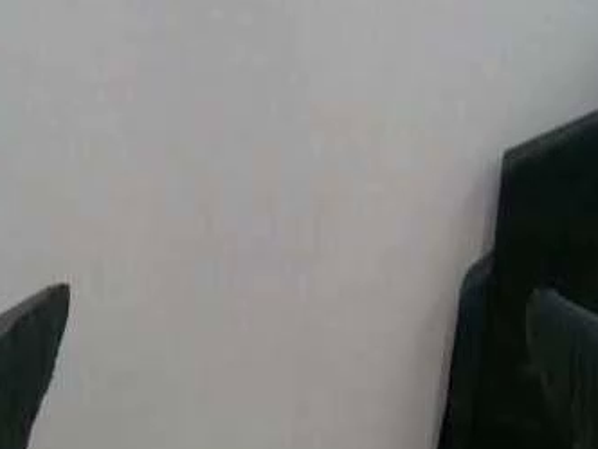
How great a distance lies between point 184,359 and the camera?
1.525 ft

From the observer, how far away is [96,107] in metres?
0.432

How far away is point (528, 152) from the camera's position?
1.411 ft

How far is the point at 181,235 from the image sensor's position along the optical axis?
0.449 m

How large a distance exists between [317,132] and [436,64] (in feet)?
0.297

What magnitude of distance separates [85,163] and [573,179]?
349 millimetres

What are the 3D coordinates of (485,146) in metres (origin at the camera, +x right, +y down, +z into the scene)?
(0.134, -0.041, 0.446)

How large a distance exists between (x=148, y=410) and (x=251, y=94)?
20.9 cm

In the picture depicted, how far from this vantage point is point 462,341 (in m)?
0.443

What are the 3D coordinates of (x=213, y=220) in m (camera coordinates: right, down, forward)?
(-0.066, -0.001, 0.448)

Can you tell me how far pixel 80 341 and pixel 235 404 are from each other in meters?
0.132

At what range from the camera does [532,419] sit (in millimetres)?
445

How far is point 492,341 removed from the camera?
44.0 cm

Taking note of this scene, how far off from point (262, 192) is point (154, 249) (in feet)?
0.297

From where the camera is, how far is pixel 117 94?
43.2cm

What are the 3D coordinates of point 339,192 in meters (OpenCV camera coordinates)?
(0.029, -0.017, 0.448)

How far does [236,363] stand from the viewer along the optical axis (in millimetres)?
467

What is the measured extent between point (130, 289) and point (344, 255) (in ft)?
0.556
